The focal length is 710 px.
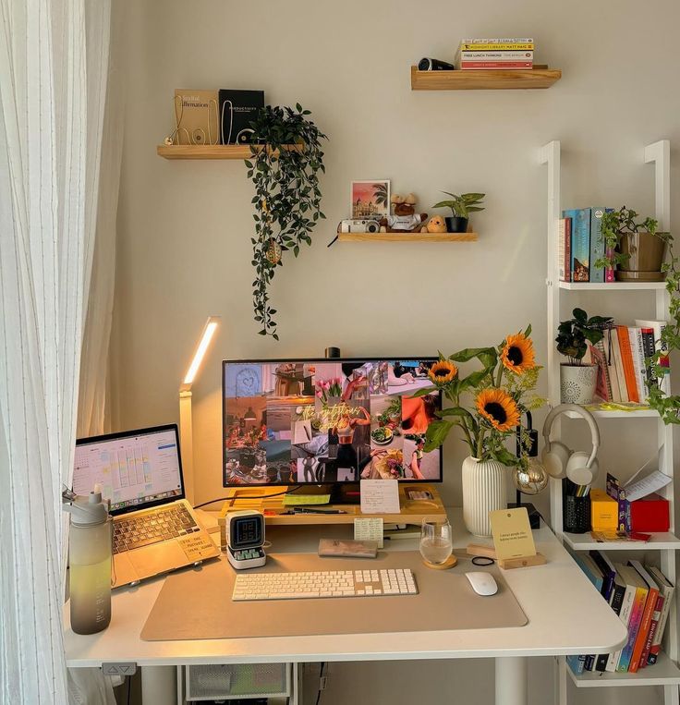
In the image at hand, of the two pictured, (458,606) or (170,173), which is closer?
(458,606)

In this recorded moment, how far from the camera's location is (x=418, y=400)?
6.87 ft

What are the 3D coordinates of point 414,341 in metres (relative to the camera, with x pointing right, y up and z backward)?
(0.24, 0.04, -2.27)

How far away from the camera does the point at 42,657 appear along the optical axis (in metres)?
1.22

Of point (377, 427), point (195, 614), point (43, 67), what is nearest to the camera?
point (43, 67)

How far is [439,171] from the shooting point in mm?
2223

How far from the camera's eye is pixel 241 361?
6.82 feet

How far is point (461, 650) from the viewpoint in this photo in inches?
56.5

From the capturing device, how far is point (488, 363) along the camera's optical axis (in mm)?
2010

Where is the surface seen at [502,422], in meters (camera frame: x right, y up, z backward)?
(0.43, -0.19, -1.88)

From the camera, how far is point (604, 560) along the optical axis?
2178 millimetres

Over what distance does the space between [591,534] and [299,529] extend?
0.86 metres

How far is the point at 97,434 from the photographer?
2.00 meters

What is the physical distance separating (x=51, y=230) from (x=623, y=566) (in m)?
1.90

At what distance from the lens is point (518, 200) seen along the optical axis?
7.33 feet

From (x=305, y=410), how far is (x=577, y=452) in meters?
0.81

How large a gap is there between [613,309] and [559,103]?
0.67 metres

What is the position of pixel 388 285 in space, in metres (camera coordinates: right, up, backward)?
(0.15, 0.21, -2.26)

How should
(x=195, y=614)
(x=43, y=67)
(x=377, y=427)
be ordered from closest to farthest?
(x=43, y=67) < (x=195, y=614) < (x=377, y=427)

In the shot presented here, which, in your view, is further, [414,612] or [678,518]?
[678,518]

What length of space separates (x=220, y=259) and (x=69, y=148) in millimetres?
757

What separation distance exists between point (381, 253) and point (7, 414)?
1.36m
